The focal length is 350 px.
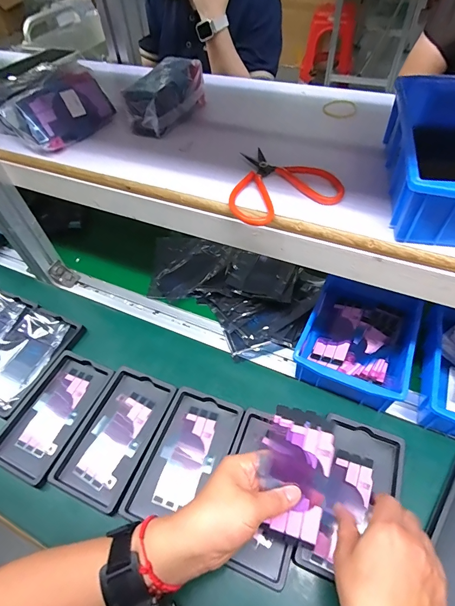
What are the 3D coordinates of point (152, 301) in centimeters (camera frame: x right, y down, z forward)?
(-12.4, -0.3, 57.2)

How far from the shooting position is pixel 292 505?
0.318m

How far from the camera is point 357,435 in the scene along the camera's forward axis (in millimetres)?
422

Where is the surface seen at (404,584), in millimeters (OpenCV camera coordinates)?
(139, 221, 271)

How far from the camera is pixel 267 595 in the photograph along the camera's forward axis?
0.340 m

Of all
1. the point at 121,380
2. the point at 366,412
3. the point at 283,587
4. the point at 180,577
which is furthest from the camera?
the point at 121,380

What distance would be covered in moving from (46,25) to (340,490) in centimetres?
156.0

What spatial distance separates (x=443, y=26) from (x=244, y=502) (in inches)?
36.79

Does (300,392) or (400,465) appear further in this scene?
(300,392)

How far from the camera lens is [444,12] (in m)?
0.697

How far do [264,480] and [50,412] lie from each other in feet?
1.004

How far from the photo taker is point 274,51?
87.2 centimetres

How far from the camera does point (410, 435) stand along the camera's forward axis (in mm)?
417

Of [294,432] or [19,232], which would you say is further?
[19,232]

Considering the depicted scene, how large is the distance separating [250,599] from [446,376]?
350 millimetres

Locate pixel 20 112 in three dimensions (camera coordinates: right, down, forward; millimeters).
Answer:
(-231, -214, 388)

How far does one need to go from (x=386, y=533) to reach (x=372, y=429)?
132mm

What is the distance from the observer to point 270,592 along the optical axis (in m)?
0.342

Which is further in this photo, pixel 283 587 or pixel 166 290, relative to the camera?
pixel 166 290

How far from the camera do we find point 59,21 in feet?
3.896

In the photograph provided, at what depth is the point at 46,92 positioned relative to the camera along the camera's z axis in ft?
1.333

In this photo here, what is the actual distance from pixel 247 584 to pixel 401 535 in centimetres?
16.1

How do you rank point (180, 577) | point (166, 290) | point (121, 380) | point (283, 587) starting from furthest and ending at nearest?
point (166, 290) → point (121, 380) → point (283, 587) → point (180, 577)
